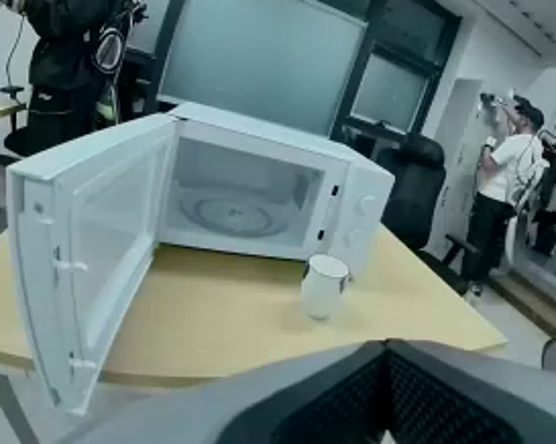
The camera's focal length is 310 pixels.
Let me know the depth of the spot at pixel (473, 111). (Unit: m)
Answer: Around 2.13 m.
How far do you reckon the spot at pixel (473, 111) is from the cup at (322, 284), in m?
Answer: Roughly 2.48 m in a straight line.
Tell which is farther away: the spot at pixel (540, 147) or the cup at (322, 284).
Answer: My answer is the spot at pixel (540, 147).
